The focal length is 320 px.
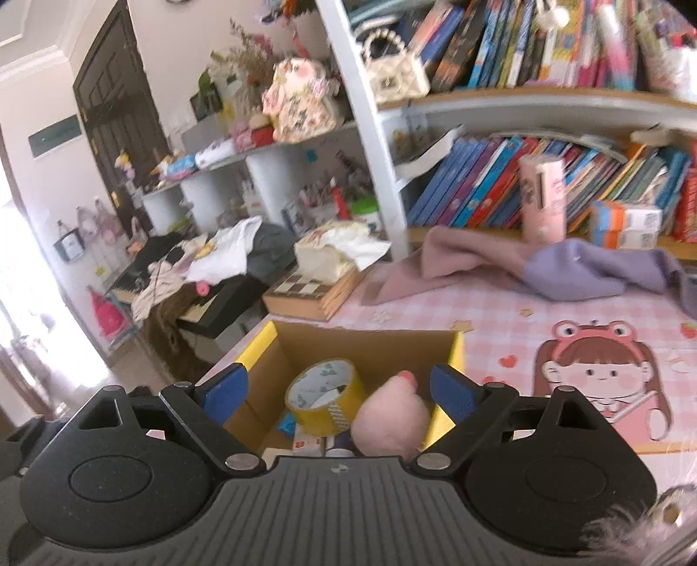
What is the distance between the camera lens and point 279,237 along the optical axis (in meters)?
0.801

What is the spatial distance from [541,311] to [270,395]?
1.379 feet

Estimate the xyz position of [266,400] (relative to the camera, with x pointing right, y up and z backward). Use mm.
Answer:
(-90, -143, -397)

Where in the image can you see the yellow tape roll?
(325, 398)

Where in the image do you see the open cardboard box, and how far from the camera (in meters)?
(370,344), 0.354 meters

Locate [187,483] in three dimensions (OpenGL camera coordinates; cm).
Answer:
(-2.7, -3.5, -4.7)

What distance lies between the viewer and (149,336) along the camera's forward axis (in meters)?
0.818

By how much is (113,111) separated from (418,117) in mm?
1869

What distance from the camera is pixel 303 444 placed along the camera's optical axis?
0.323m

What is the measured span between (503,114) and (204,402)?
78.8cm

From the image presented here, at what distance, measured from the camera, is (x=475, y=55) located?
0.449 meters

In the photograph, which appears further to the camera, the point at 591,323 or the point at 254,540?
the point at 591,323

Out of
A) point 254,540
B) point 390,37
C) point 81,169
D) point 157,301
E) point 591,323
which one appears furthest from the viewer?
point 81,169

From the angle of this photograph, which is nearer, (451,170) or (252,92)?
(451,170)

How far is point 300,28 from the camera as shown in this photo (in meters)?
0.651

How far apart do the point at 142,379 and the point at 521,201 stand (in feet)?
7.493

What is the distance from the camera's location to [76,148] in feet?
5.687

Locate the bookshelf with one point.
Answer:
(522, 104)

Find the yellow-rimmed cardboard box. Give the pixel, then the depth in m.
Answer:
[457,348], 0.284 m

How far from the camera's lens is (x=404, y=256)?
2.220 feet

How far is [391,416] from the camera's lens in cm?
26.7
